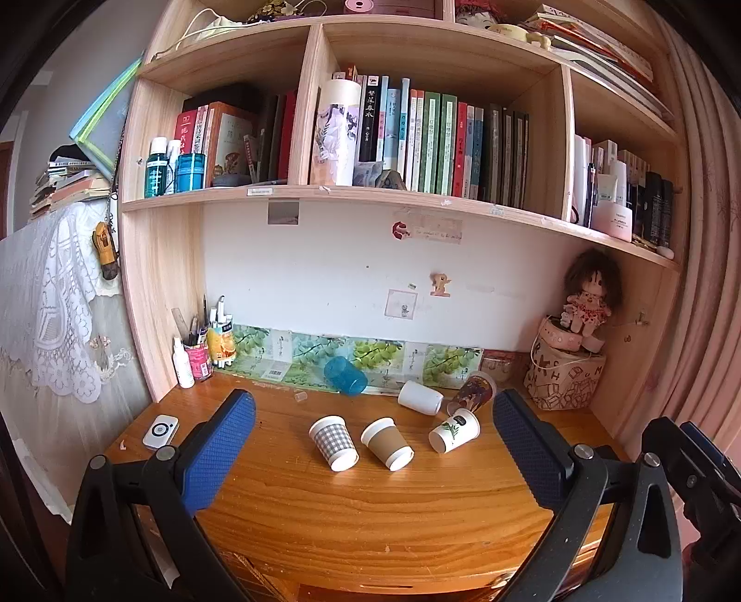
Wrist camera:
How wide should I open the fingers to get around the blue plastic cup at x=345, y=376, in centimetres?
Around 7.7 centimetres.
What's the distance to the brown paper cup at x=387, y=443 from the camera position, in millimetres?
Around 488 millimetres.
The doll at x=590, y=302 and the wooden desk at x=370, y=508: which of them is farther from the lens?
The doll.
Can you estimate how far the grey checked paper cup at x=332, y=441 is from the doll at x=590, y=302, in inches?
Around 28.2 inches.
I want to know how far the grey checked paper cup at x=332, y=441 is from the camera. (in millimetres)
Around 484 millimetres.
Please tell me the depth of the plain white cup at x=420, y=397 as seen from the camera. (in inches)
Around 25.6 inches.
